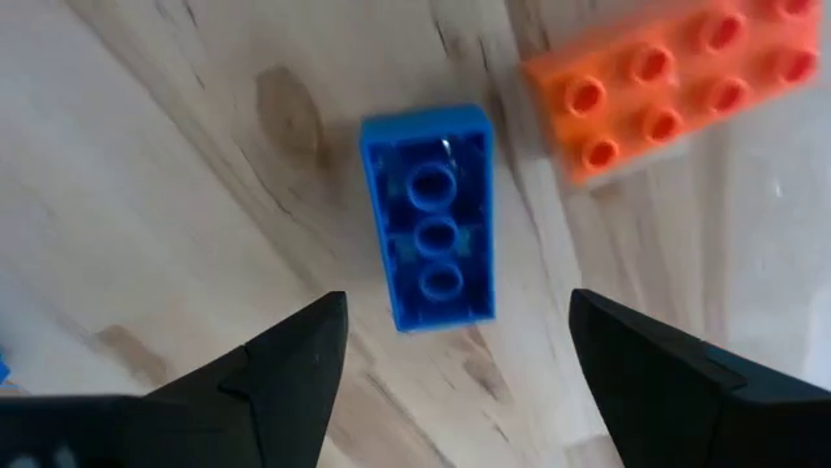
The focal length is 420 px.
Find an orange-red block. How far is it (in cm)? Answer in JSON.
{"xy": [669, 85], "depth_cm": 10.5}
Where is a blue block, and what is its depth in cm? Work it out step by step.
Location: (429, 217)
Edges: (376, 226), (492, 209)
Size in the image = √((492 − 376)² + (226 − 209)²) = 117 px
Physical size ≈ 3.2 cm
Depth = focal length × physical size ÷ size in the image = 420 × 3.2 ÷ 117 = 11.5 cm
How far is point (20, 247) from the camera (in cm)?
13.6
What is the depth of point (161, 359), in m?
0.167
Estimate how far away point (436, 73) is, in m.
0.118
